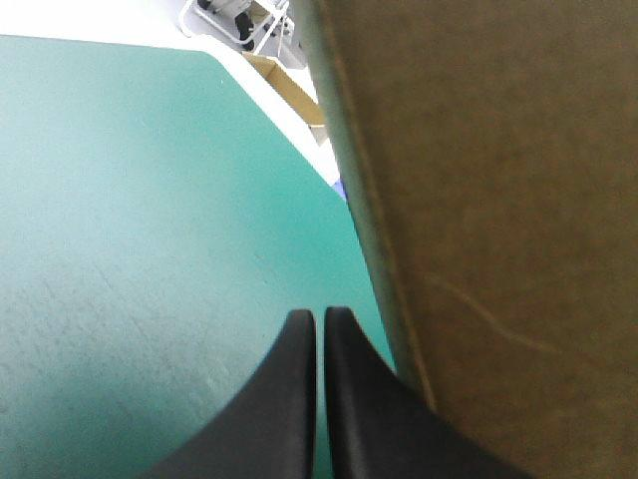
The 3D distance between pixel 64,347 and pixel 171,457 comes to 34.9 cm.
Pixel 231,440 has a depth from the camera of 6.7 cm.
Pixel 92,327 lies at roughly 38.4 cm from the camera.
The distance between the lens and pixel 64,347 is 36.3 cm.
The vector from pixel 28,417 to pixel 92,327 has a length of 8.0 cm.
